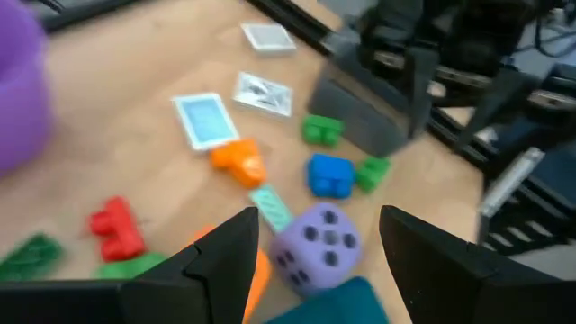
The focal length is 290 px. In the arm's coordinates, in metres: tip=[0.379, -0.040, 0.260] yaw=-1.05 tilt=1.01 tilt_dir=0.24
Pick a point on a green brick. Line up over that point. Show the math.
Green brick: pixel (373, 171)
Spot straight below the gripper: (202, 311)
Error right in the image ≈ 0.227 m
Error up in the image ≈ 0.210 m
Image right, in the arm's axes = (cos(yaw), sin(yaw)) = (cos(-1.05), sin(-1.05)) = (0.498, -0.867)
Image up, in the arm's axes = (-sin(yaw), cos(yaw)) = (0.867, 0.498)
Move = error right · image right + error up · image up = 0.227 · (0.498, -0.867) + 0.210 · (0.867, 0.498) = (0.295, -0.092) m
New position = tip + move = (0.379, -0.040) + (0.295, -0.092) = (0.674, -0.132) m
Distance to move = √(0.295² + (-0.092)²) = 0.309 m
Lined up already (within 0.02 m)? 0.309 ≥ 0.02, so no
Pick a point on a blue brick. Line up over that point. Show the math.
Blue brick: pixel (328, 174)
Spot straight below the gripper: (202, 311)
Error right in the image ≈ 0.147 m
Error up in the image ≈ 0.188 m
Image right, in the arm's axes = (cos(yaw), sin(yaw)) = (cos(-1.05), sin(-1.05)) = (0.498, -0.867)
Image up, in the arm's axes = (-sin(yaw), cos(yaw)) = (0.867, 0.498)
Move = error right · image right + error up · image up = 0.147 · (0.498, -0.867) + 0.188 · (0.867, 0.498) = (0.236, -0.034) m
New position = tip + move = (0.379, -0.040) + (0.236, -0.034) = (0.615, -0.074) m
Distance to move = √(0.236² + (-0.034)²) = 0.238 m
Lined up already (within 0.02 m)? 0.238 ≥ 0.02, so no
